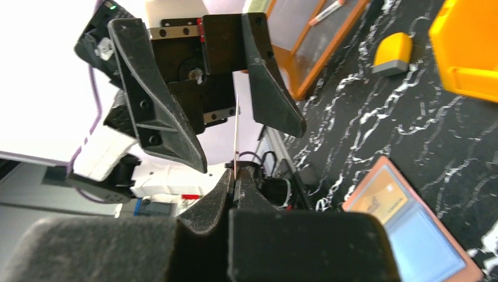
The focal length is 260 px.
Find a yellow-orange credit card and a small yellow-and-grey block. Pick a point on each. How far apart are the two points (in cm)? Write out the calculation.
Yellow-orange credit card: at (383, 198), depth: about 31.4 cm
Small yellow-and-grey block: at (391, 61), depth: about 33.5 cm
Offset in the image plane: about 17.8 cm
Depth offset = 33.5 - 31.4 = 2.1 cm
Distance = sqrt(offset in the image plane^2 + depth offset^2) = sqrt(17.8^2 + 2.1^2) = 17.9 cm
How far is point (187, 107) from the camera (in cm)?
22.3
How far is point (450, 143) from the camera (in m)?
0.26
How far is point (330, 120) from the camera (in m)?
0.49
